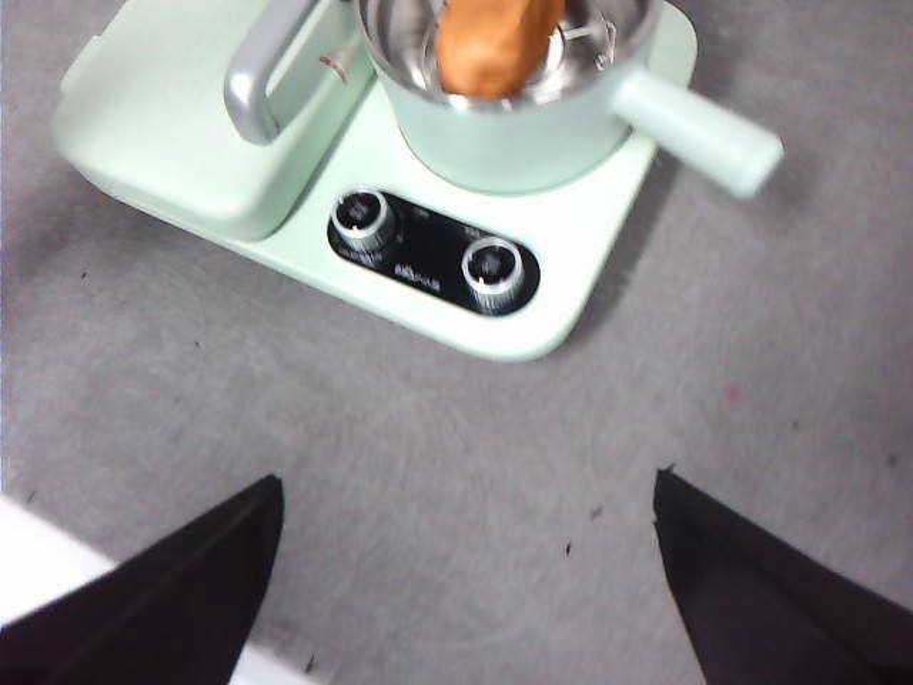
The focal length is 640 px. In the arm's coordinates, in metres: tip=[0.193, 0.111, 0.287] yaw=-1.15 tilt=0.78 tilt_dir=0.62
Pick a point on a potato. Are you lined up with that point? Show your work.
Potato: at (492, 43)
Going straight down, the gripper lands at: (556, 569)
Offset right in the image ≈ -0.013 m
Offset up in the image ≈ 0.240 m
Image right, in the arm's axes = (cos(yaw), sin(yaw)) = (cos(-1.15), sin(-1.15)) = (0.408, -0.913)
Image up, in the arm's axes = (-sin(yaw), cos(yaw)) = (0.913, 0.408)
Move = offset right * image right + offset up * image up = -0.013 * (0.408, -0.913) + 0.240 * (0.913, 0.408) = (0.214, 0.110) m
Goal = tip + move = (0.193, 0.111) + (0.214, 0.110) = (0.407, 0.221) m
Distance to move = sqrt(0.214^2 + 0.110^2) = 0.241 m
Lined up (within 0.02 m)? 0.241 >= 0.02, so no
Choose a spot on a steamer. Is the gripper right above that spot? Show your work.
Steamer: at (514, 122)
Going straight down, the gripper lands at: (556, 569)
Offset right in the image ≈ -0.004 m
Offset up in the image ≈ 0.199 m
Image right, in the arm's axes = (cos(yaw), sin(yaw)) = (cos(-1.15), sin(-1.15)) = (0.408, -0.913)
Image up, in the arm's axes = (-sin(yaw), cos(yaw)) = (0.913, 0.408)
Move = offset right * image right + offset up * image up = -0.004 * (0.408, -0.913) + 0.199 * (0.913, 0.408) = (0.180, 0.085) m
Goal = tip + move = (0.193, 0.111) + (0.180, 0.085) = (0.373, 0.196) m
Distance to move = sqrt(0.180^2 + 0.085^2) = 0.199 m
Lined up (within 0.02 m)? 0.199 >= 0.02, so no
